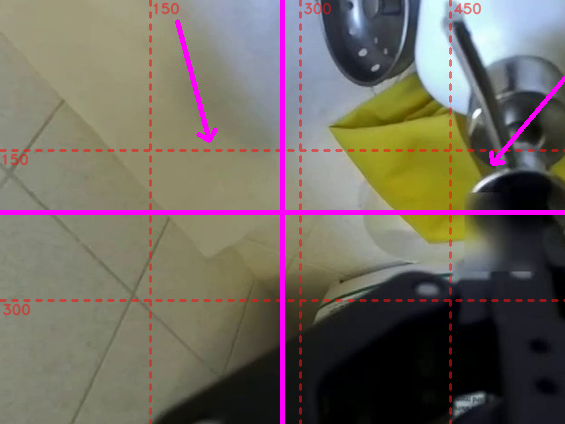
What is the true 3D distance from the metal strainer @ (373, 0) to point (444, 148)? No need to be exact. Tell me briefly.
Roughly 9 cm.
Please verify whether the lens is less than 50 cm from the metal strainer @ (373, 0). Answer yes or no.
yes
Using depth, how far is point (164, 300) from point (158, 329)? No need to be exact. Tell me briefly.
About 2 cm.
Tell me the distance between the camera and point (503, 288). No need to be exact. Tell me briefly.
Somewhere near 12 cm.
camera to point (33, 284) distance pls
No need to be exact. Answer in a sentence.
The camera is 38 cm from point (33, 284).
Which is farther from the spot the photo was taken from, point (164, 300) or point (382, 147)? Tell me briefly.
point (164, 300)
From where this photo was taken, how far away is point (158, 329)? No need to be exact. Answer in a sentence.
Its depth is about 46 cm.
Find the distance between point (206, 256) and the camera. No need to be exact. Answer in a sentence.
The depth is 51 cm.
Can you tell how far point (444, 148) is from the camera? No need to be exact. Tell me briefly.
Roughly 36 cm from the viewpoint.
